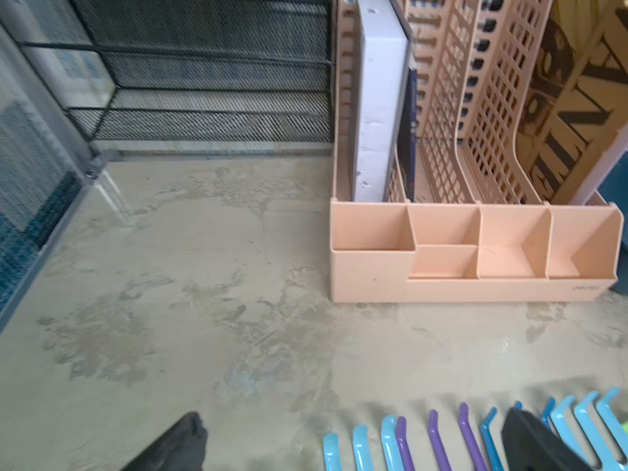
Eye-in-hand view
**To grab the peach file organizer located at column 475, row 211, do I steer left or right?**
Right, no doubt.

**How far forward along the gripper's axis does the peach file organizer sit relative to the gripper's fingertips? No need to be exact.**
Still 0.25 metres.

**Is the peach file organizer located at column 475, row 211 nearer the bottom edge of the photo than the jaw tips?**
No.

